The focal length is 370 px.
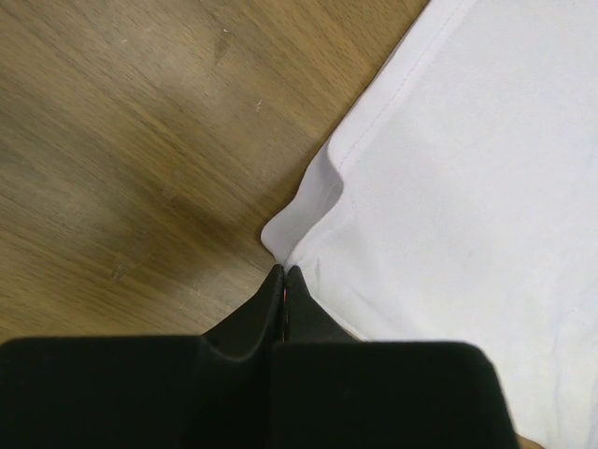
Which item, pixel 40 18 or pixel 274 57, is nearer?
pixel 40 18

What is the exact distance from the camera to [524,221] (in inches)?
9.03

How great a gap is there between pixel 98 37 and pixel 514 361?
314 mm

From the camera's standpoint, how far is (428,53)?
0.570 feet

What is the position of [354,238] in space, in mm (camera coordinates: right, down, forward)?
(27, 5, 185)

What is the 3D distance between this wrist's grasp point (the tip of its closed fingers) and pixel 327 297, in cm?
4.5

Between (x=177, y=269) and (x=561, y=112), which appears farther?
(x=561, y=112)

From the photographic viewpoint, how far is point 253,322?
89 millimetres

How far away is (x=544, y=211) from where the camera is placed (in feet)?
0.77

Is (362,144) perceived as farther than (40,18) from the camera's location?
Yes

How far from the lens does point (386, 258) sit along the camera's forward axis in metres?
0.20

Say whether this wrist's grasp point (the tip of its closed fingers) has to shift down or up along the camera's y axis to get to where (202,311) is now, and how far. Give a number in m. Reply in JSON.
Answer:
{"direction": "down", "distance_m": 0.020}

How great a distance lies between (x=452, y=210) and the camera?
0.674 feet

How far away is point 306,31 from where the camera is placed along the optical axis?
0.15 metres

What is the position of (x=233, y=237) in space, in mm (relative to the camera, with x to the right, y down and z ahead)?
(-31, 4, 164)

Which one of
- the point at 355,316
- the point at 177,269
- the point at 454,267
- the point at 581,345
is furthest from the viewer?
the point at 581,345

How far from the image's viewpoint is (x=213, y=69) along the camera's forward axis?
143 mm

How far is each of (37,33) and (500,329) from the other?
11.53 inches

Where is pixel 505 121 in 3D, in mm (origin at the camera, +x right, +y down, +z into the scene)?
(113, -60, 202)

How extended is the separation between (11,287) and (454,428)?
16.5cm

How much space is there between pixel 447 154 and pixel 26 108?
0.609 ft

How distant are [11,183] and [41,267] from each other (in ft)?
0.11

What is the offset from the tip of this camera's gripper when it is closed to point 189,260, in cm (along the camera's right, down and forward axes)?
(-4.3, -0.5, 1.1)

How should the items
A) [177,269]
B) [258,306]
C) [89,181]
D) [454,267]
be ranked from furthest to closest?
1. [454,267]
2. [177,269]
3. [89,181]
4. [258,306]

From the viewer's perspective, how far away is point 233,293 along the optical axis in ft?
0.56

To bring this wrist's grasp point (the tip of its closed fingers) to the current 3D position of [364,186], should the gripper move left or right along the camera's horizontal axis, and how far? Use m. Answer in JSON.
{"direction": "right", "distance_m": 0.038}

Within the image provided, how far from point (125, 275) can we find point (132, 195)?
0.03 meters
